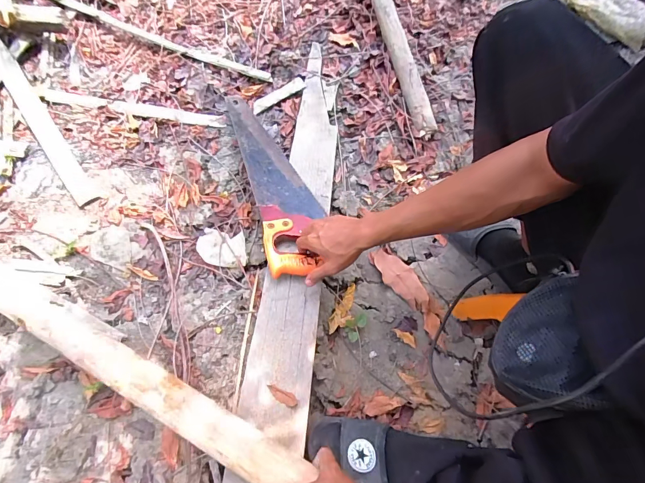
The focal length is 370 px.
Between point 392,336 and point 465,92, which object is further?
point 465,92

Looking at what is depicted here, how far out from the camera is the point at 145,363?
1.702 feet

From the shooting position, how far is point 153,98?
933 mm

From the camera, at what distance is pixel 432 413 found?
0.648m

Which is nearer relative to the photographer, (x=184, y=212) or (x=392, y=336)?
(x=392, y=336)

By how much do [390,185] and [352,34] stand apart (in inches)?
17.40

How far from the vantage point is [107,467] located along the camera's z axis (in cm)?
60.8

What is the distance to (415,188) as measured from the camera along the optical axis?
0.831 m

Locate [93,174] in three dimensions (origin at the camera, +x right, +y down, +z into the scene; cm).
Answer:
(-52.2, -15.3, 84.9)

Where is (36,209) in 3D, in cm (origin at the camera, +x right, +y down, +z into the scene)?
(-61.9, -7.0, 80.6)

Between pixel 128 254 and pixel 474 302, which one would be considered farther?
pixel 128 254

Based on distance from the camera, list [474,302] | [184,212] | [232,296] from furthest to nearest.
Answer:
1. [184,212]
2. [232,296]
3. [474,302]

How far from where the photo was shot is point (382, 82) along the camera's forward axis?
90.5 centimetres

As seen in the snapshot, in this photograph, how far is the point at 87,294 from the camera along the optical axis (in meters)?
0.736

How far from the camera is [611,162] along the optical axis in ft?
0.963

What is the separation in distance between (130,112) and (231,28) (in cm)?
36.5

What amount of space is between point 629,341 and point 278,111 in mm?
775

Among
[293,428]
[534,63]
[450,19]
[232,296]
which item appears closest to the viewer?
[534,63]

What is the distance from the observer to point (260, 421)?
53.7cm

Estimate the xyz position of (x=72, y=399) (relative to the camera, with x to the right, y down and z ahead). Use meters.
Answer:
(-0.438, 0.278, 0.652)

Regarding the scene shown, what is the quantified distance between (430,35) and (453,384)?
2.843 ft

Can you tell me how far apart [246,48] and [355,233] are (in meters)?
0.731

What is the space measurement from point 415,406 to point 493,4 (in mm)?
1087
